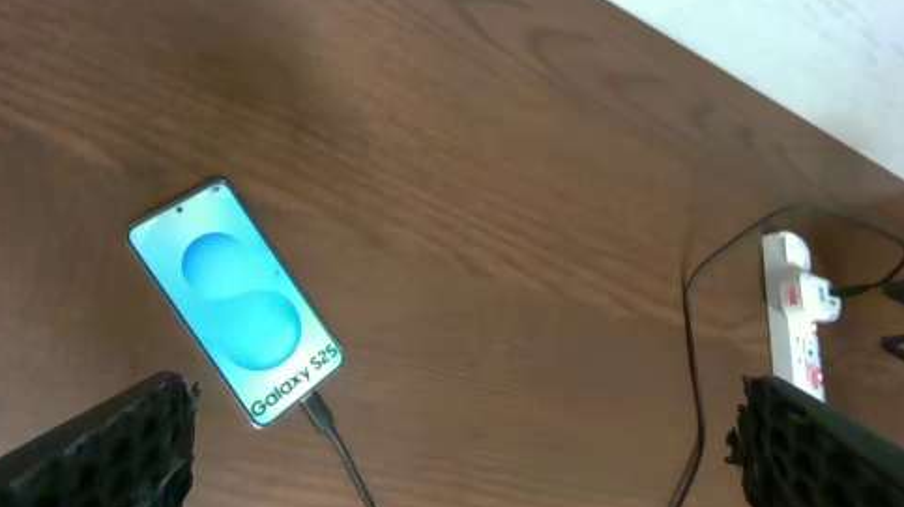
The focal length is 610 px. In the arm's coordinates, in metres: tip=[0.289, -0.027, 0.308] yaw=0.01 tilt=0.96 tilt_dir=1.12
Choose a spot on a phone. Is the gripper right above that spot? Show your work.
Phone: at (206, 253)
Spot straight below the gripper: (160, 420)
Error right in the image ≈ 0.009 m
Error up in the image ≈ 0.097 m
Image right, in the arm's axes = (cos(yaw), sin(yaw)) = (cos(0.01), sin(0.01)) = (1.000, 0.010)
Image up, in the arm's axes = (-sin(yaw), cos(yaw)) = (-0.010, 1.000)
Move = error right × image right + error up × image up = 0.009 × (1.000, 0.010) + 0.097 × (-0.010, 1.000) = (0.008, 0.097) m
Target = tip + move = (0.289, -0.027) + (0.008, 0.097) = (0.297, 0.070) m
Distance to move = √(0.008² + 0.097²) = 0.097 m
Lined up (within 0.02 m)? 0.097 ≥ 0.02, so no
